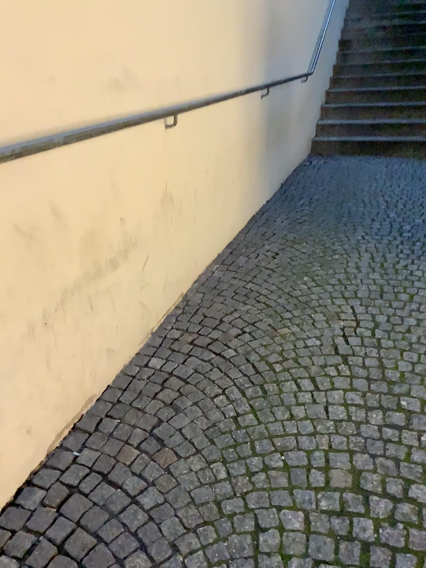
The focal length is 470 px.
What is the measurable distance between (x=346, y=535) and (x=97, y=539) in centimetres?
61

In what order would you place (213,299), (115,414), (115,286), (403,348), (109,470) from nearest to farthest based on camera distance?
(109,470)
(115,414)
(115,286)
(403,348)
(213,299)

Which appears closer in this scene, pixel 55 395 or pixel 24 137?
pixel 24 137

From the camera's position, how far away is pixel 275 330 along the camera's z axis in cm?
202

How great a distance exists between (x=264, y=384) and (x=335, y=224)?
187 centimetres

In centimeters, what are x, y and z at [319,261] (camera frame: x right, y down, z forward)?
(61, -9, 268)

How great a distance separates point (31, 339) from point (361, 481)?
3.22 ft

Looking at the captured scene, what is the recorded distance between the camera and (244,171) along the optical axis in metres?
3.13

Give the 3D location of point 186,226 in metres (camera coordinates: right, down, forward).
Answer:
(-0.13, -0.25, 2.31)

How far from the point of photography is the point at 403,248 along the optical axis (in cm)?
281

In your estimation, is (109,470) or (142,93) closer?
(109,470)

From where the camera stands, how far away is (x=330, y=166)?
481 cm

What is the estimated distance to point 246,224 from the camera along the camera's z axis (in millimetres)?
3256

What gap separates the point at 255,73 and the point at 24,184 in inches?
94.3

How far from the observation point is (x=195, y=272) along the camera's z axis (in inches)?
98.0

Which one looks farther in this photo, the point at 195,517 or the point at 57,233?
the point at 57,233

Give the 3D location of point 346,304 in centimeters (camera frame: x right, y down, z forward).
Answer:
(63, 12, 222)

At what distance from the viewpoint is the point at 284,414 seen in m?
1.53

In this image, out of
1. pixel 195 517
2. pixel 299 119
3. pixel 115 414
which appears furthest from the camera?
pixel 299 119

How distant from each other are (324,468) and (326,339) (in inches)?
27.4

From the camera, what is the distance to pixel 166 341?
196cm

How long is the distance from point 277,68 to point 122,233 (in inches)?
109

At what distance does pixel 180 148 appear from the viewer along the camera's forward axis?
2150mm
